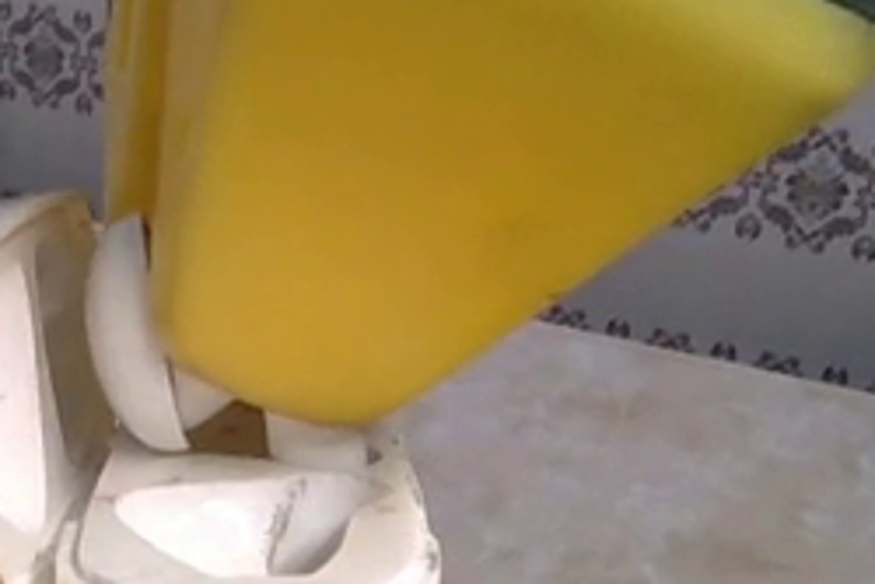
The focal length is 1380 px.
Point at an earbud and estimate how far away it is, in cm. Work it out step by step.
Location: (138, 354)
Edges: (94, 252), (188, 440)
Apparent size = √((188 − 94)² + (440 − 252)²) = 210 px
Physical size ≈ 1.3 cm
Distance = focal length × physical size ÷ apparent size = 1380 × 1.3 ÷ 210 = 8.5 cm
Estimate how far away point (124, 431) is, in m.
0.09
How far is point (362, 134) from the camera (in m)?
0.07
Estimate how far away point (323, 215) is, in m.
0.07
